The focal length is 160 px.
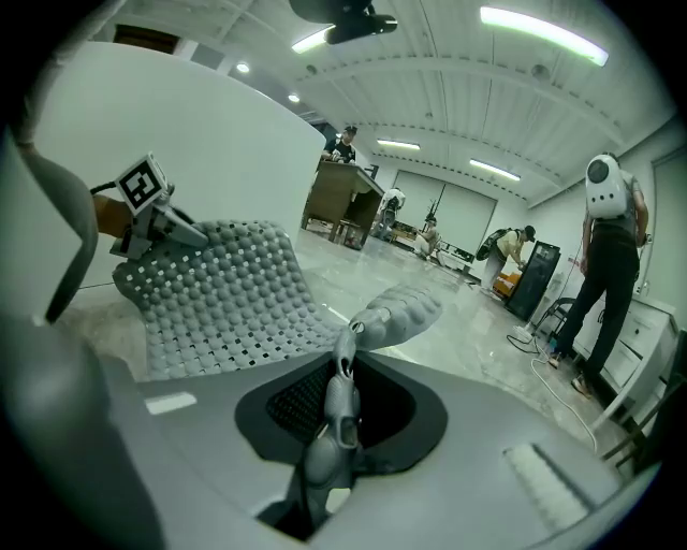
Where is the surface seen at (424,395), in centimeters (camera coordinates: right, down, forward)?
(3.3, 5.0, 5.4)

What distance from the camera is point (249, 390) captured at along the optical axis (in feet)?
0.180

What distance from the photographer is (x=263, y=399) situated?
51mm

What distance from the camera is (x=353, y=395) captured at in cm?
8.5

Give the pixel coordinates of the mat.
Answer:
(232, 289)

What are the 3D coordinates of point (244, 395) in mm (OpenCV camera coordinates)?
(-41, 49, 50)

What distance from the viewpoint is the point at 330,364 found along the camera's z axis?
0.096 meters

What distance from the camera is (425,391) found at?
0.188 ft

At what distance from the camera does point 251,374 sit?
68 mm

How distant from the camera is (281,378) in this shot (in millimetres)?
68

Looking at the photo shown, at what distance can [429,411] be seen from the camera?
0.044 metres
